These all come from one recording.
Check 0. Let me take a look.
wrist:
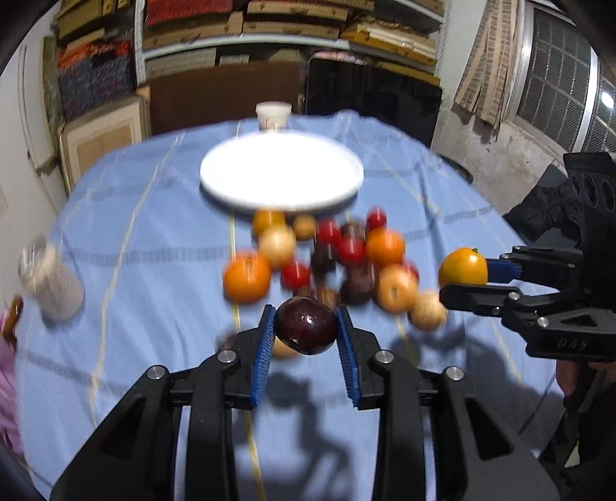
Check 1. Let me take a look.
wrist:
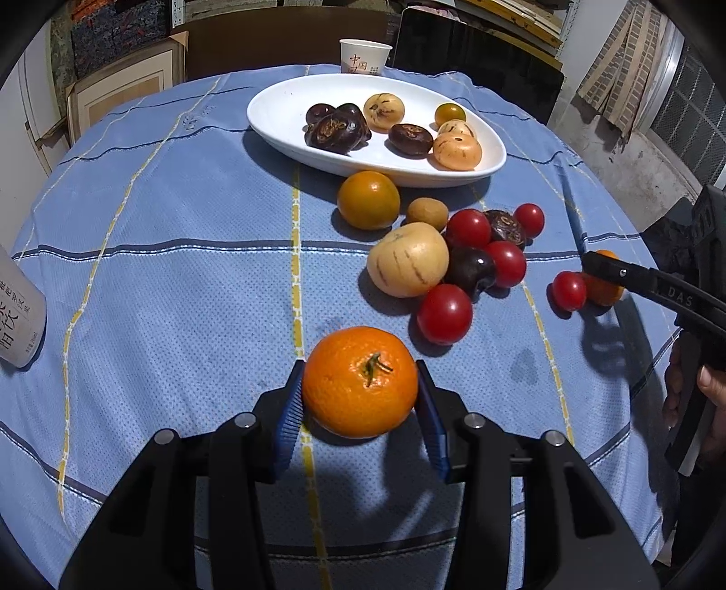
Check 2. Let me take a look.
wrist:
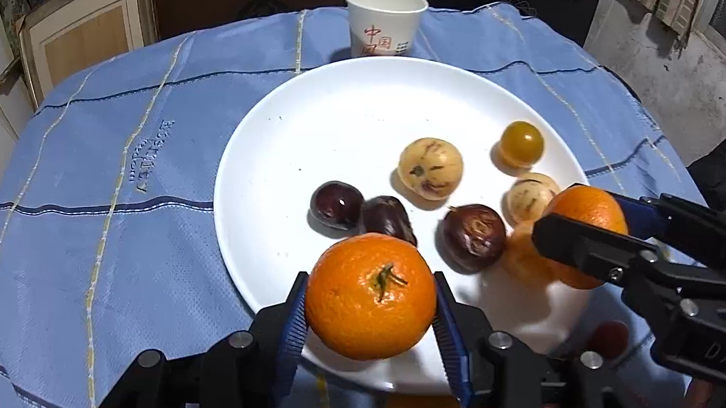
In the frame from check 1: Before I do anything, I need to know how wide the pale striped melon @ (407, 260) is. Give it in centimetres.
It measures about 4.2 cm.

